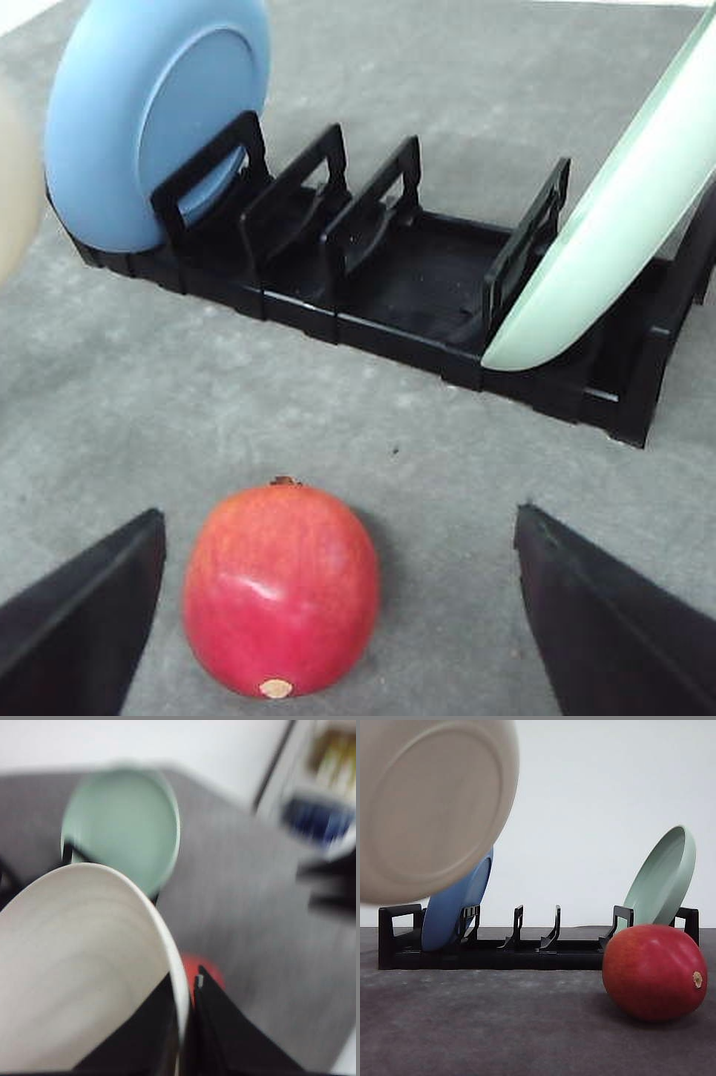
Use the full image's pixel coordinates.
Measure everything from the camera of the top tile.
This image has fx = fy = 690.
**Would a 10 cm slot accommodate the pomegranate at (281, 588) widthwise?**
Yes

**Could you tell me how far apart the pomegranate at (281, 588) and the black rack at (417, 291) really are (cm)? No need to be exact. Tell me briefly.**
Straight line: 23 cm.

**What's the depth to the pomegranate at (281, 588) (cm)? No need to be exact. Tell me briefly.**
Roughly 24 cm.

